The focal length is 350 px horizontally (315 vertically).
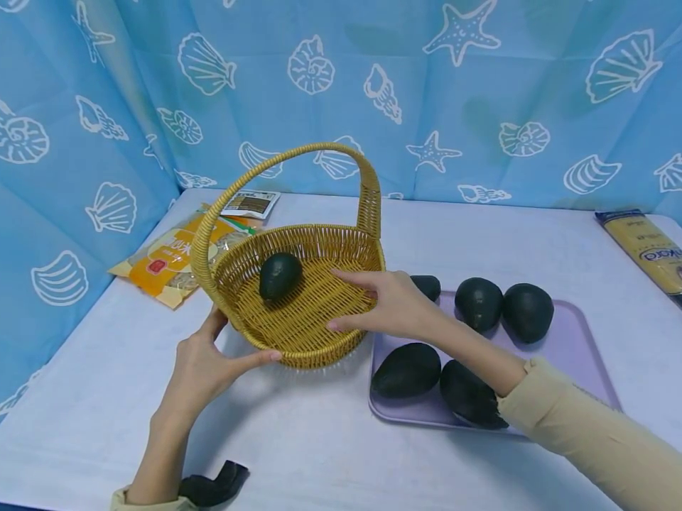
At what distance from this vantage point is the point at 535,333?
0.47m

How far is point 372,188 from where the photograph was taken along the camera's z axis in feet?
1.55

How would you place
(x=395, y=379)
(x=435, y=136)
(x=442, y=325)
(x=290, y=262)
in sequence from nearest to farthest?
1. (x=442, y=325)
2. (x=395, y=379)
3. (x=290, y=262)
4. (x=435, y=136)

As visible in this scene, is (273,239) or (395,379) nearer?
(395,379)

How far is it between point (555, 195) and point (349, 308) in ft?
1.56

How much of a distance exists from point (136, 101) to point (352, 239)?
1.625 ft

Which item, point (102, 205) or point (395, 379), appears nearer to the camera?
point (395, 379)

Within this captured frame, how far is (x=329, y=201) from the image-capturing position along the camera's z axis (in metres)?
0.70

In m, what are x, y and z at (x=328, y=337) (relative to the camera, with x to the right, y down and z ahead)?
(-0.018, 0.131, 0.506)

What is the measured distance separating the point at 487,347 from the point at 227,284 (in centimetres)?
38.4

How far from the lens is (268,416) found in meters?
0.44

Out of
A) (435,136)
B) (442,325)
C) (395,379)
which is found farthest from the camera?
(435,136)

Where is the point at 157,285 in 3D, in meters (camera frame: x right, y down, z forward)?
(-0.298, 0.054, 0.573)

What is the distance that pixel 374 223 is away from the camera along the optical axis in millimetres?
523

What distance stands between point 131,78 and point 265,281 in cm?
47.7

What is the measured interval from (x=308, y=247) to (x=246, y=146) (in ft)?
0.87

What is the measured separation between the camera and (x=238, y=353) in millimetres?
502

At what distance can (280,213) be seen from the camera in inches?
27.81

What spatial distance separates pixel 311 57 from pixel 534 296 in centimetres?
51.0

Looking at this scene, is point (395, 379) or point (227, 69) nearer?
point (395, 379)

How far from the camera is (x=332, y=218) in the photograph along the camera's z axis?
26.02 inches

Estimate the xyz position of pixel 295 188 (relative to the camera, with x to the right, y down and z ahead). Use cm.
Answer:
(-9.8, -16.0, 76.4)

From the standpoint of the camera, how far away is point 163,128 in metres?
0.69
